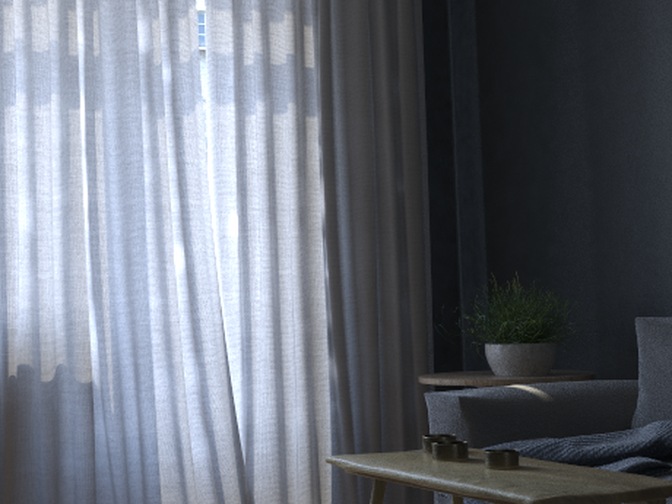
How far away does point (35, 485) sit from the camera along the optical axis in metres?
4.37

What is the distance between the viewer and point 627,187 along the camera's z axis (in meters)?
4.52

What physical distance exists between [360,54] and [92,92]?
1.10 metres

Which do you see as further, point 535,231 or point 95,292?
point 535,231

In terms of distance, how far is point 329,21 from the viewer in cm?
496

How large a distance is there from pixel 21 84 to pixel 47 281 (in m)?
0.69

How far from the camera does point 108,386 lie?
14.6ft

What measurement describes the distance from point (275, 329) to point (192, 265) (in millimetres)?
427

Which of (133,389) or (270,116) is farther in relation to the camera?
(270,116)

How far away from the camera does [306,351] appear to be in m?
4.88

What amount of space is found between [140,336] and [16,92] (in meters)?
0.95

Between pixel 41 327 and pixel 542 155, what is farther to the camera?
pixel 542 155

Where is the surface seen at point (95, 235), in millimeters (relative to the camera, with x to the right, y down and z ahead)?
(-838, -56, 4473)

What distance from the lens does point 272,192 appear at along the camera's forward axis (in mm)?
4829

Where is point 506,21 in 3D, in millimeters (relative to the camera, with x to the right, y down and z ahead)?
(666, -908, 5124)

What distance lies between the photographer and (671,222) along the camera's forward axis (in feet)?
14.2

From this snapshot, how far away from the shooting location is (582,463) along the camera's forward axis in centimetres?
344

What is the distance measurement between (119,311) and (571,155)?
1733 millimetres

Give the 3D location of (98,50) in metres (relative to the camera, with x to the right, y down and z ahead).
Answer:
(-0.84, -0.71, 4.53)

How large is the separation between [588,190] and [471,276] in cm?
82

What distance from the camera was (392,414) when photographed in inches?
198
